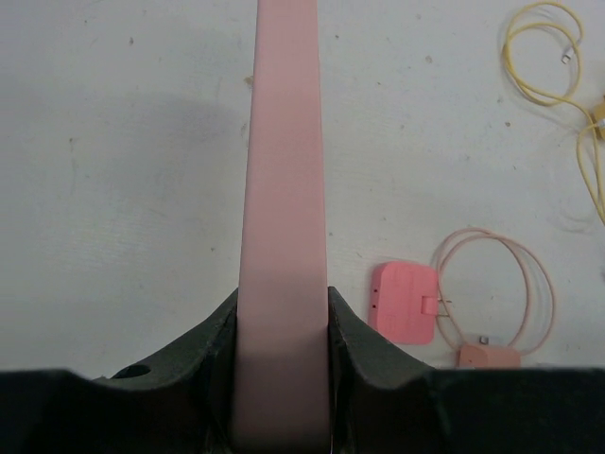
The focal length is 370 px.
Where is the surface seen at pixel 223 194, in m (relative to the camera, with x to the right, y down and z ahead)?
(-0.065, -0.027, 0.283)

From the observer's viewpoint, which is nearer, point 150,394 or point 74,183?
point 150,394

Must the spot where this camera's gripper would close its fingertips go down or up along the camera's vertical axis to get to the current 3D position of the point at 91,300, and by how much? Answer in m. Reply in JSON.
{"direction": "down", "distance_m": 0.023}

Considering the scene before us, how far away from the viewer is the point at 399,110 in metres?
0.343

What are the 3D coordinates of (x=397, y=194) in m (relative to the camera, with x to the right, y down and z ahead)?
(0.079, -0.032, 0.329)

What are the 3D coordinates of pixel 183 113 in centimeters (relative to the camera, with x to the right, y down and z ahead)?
(-9.6, -9.0, 28.3)

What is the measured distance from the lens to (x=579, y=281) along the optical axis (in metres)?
0.379

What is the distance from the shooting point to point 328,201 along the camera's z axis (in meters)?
0.308

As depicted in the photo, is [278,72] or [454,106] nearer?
[278,72]

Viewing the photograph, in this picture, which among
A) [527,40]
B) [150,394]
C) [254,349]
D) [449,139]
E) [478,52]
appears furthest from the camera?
[527,40]

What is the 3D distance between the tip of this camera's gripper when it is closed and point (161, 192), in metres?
0.165

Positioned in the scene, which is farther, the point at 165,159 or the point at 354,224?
the point at 354,224

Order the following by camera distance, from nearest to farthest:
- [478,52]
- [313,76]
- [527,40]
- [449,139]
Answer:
[313,76] → [449,139] → [478,52] → [527,40]

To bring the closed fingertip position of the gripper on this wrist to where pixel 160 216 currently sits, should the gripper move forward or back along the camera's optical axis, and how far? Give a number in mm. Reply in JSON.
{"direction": "forward", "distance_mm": 118}

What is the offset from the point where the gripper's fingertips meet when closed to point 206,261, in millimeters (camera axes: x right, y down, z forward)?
(-67, -1, 123)

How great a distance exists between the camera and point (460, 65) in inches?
14.74

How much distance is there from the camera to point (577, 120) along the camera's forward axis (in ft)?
1.359

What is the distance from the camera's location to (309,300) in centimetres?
10.8

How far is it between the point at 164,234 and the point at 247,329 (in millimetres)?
185

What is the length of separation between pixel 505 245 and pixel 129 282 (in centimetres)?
33.3

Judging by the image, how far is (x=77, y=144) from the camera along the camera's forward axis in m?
0.257

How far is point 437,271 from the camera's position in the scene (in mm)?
327

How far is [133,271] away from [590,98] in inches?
20.33

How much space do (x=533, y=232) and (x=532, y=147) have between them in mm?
93

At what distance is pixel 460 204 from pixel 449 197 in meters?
0.014

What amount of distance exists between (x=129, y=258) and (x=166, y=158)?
0.256 feet

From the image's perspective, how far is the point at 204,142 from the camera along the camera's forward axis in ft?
0.933
